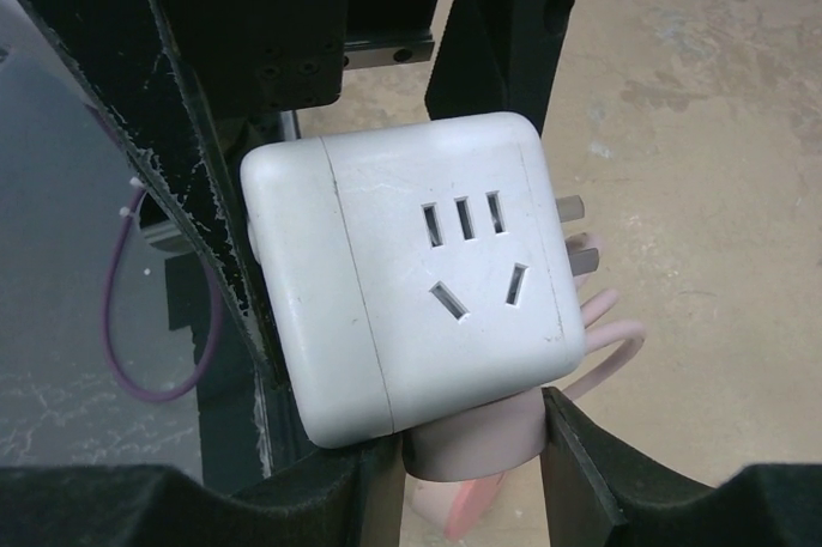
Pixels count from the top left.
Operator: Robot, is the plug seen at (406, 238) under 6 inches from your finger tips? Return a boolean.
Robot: True
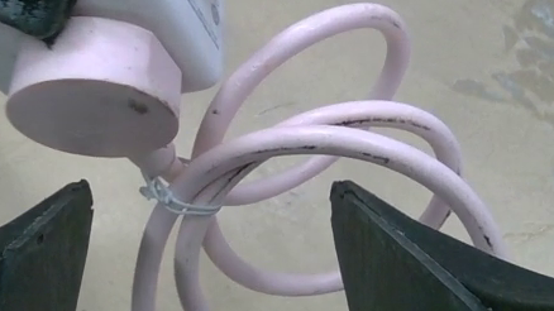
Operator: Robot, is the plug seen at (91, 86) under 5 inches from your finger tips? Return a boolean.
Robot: True
